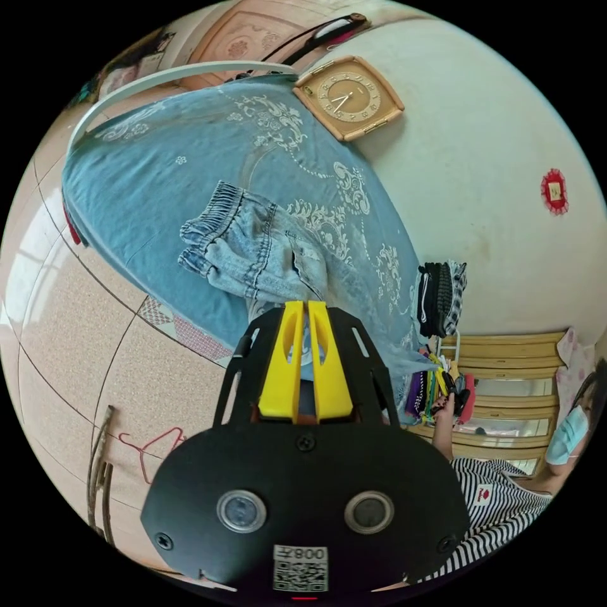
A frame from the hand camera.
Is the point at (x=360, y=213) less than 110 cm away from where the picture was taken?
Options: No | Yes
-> Yes
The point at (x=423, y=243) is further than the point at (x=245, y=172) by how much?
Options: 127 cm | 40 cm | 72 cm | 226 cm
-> 72 cm
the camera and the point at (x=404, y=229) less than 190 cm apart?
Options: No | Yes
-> Yes
